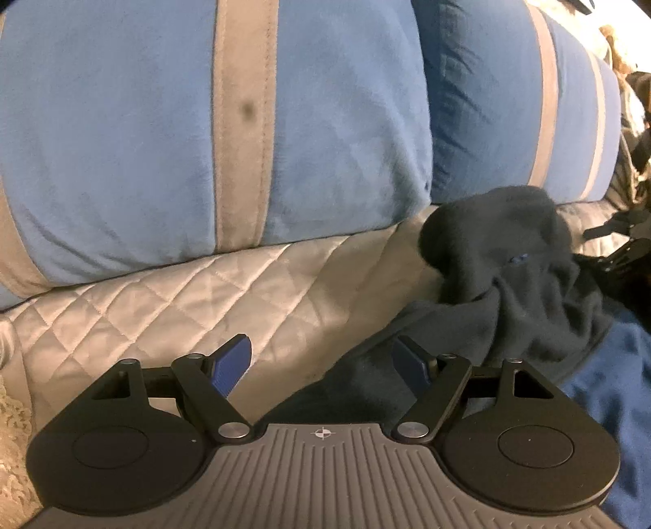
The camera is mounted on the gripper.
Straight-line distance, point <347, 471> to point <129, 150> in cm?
25.8
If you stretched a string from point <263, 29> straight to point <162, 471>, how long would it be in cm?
29.5
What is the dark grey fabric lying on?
A quilted cream cover
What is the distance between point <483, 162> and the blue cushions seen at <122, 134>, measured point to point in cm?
40.3
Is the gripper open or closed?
It is open.
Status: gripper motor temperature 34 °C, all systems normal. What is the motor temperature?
The motor temperature is 34 °C.
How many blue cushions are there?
There are two blue cushions.
